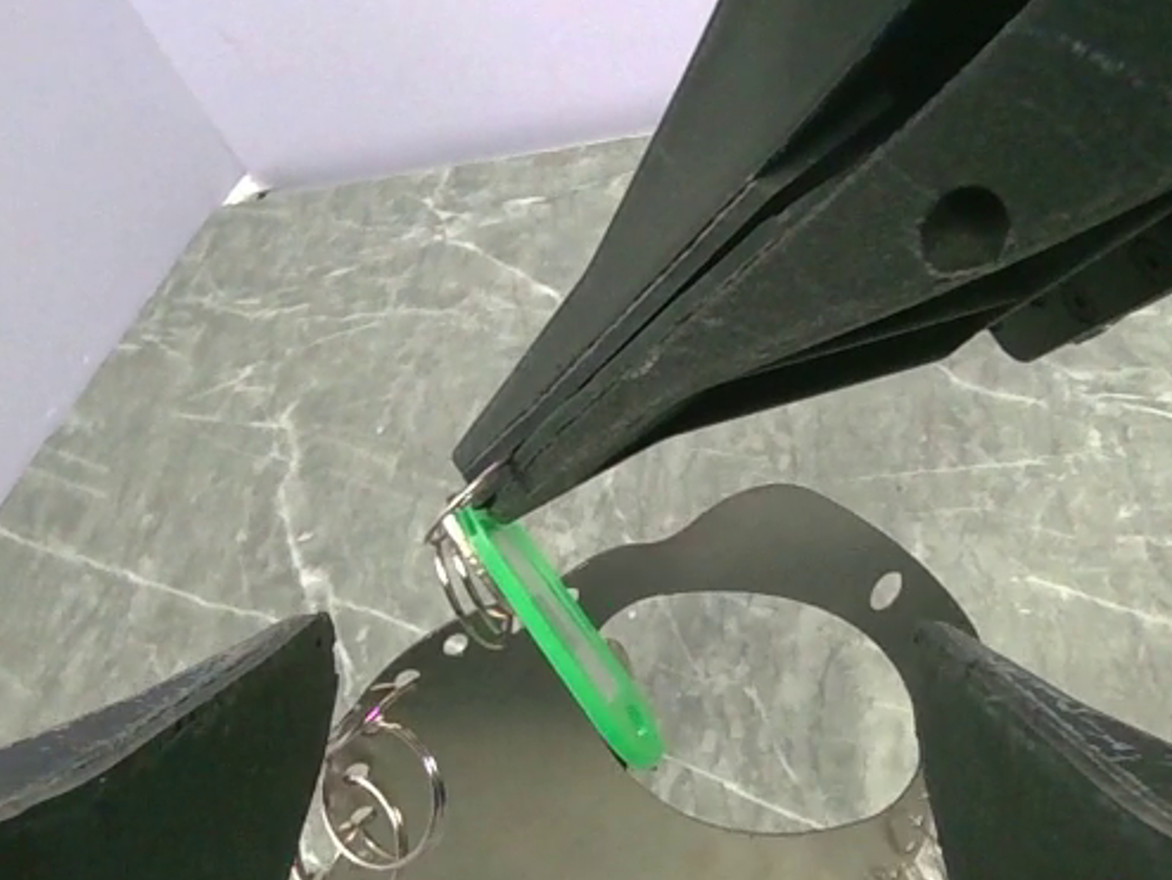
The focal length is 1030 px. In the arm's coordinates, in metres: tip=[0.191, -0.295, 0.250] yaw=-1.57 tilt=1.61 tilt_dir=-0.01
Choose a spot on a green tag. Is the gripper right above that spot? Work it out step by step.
Green tag: pixel (527, 582)
Going straight down, the gripper lands at: (619, 638)
Error right in the picture ~ -0.009 m
Error up in the picture ~ 0.003 m
Picture right, in the arm's axes = (cos(yaw), sin(yaw)) = (cos(-1.57), sin(-1.57)) = (0.001, -1.000)
Picture up, in the arm's axes = (-sin(yaw), cos(yaw)) = (1.000, 0.001)
Move = error right * picture right + error up * picture up = -0.009 * (0.001, -1.000) + 0.003 * (1.000, 0.001) = (0.003, 0.009) m
Target = tip + move = (0.191, -0.295) + (0.003, 0.009) = (0.194, -0.286) m
Distance to move = sqrt(0.003**2 + 0.009**2) = 0.009 m
Lined up (within 0.02 m)? 0.009 < 0.02, so yes
